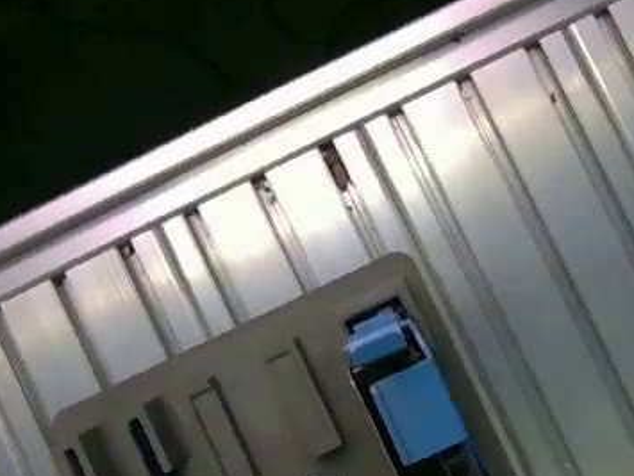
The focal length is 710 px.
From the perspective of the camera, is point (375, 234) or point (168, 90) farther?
point (168, 90)

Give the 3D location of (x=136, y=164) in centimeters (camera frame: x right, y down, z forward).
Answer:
(-9.5, -3.9, 38.2)

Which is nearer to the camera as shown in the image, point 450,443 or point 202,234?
point 450,443

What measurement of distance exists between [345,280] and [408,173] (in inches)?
2.55

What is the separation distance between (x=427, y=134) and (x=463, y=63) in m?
0.04

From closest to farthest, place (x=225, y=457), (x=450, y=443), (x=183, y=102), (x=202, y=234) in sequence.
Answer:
1. (x=450, y=443)
2. (x=225, y=457)
3. (x=202, y=234)
4. (x=183, y=102)

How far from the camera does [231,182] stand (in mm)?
378

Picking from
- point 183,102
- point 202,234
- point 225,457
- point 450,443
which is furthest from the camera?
point 183,102

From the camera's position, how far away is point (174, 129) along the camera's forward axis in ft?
4.06

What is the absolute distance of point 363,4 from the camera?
1.21 m

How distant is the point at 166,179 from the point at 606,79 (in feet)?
0.78

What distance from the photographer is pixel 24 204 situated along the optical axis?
4.167ft

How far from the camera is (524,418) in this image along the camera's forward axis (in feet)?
1.17

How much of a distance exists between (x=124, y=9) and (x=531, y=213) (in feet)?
3.51

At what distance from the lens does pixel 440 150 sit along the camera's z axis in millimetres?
367

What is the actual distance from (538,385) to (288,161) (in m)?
0.17

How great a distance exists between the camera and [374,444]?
354mm

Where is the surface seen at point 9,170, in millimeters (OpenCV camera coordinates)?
(-538, -120, 1275)

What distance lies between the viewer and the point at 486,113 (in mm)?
367

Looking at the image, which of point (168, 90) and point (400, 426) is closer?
point (400, 426)

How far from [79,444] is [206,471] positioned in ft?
0.21

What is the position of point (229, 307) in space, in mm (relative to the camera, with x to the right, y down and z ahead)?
(-46, 37, 377)

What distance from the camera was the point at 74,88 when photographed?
1263 mm
